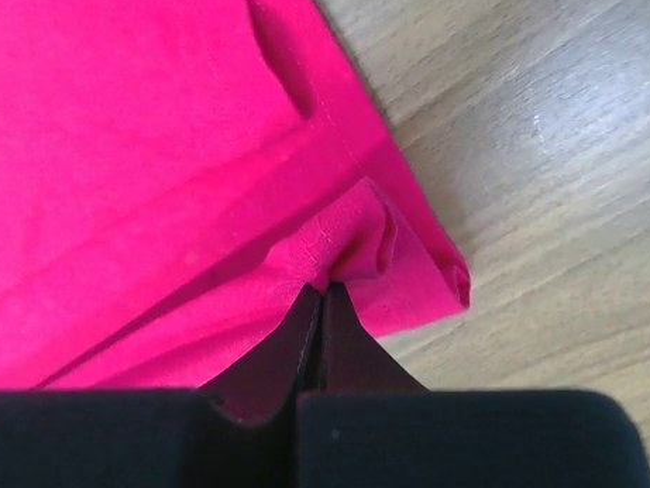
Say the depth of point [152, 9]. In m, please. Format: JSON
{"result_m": 0.169}
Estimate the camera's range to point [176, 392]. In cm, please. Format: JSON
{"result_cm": 3.6}
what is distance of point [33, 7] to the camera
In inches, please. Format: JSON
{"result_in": 6.9}
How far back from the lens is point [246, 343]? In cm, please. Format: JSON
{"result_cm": 22.1}
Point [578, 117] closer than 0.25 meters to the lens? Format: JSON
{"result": true}
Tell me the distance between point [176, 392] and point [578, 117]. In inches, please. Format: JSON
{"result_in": 6.2}
